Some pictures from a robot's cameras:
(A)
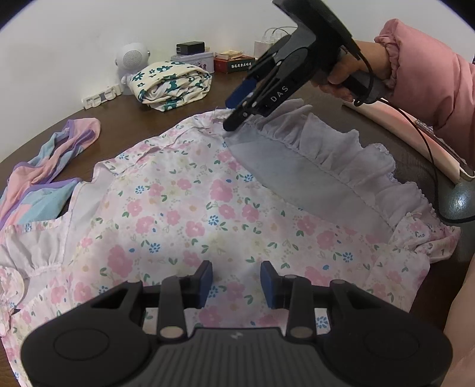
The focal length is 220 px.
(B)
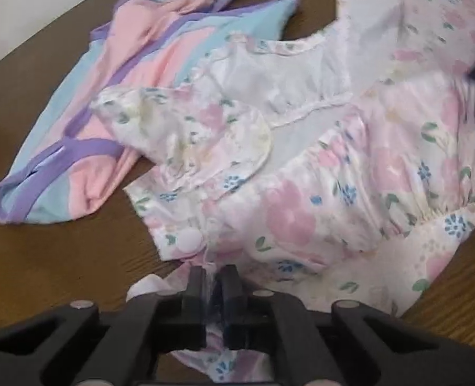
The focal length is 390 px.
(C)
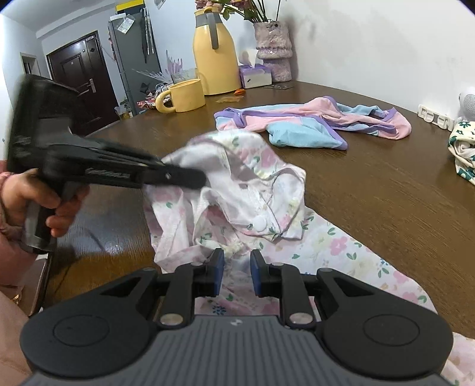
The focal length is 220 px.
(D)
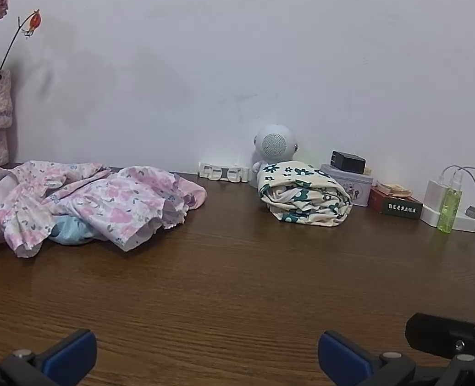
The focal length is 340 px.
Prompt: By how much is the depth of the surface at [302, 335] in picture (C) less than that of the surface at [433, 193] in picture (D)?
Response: 59.4 cm.

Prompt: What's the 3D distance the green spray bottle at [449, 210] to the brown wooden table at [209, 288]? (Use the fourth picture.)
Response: 55.0 cm.

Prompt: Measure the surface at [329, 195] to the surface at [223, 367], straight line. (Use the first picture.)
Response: 20.4 cm.

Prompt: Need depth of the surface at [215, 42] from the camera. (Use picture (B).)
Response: 24.6 cm.

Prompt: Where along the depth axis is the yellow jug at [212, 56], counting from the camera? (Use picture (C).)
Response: 58.1 cm.

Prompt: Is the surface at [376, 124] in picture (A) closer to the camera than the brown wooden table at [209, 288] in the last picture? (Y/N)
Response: N.

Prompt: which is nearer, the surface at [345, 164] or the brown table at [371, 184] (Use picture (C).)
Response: The brown table at [371, 184].

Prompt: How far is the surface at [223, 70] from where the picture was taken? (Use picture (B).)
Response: 21.0 cm.

